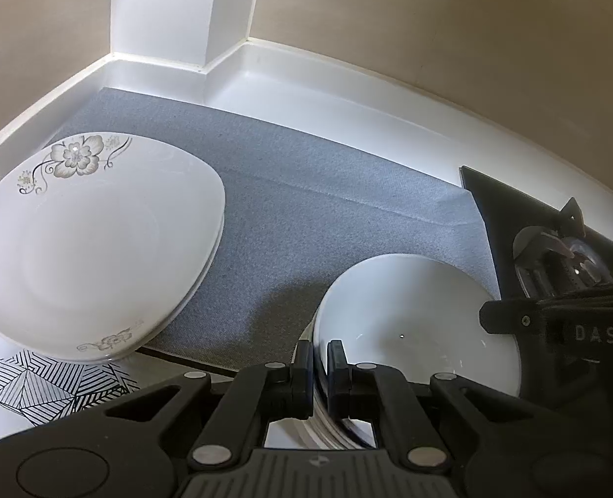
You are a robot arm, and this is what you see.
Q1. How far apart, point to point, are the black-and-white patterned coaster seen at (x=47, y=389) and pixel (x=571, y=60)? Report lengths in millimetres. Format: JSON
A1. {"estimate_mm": 728}

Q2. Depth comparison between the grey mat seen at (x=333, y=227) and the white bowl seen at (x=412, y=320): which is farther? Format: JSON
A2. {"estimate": "grey mat"}

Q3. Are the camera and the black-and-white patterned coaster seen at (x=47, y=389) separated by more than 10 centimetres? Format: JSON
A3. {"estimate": true}

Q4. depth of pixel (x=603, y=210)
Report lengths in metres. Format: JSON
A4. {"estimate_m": 0.549}

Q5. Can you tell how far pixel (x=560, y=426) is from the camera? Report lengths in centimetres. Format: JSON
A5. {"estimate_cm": 5.7}

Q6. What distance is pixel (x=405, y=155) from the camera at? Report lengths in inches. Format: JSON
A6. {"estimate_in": 18.7}

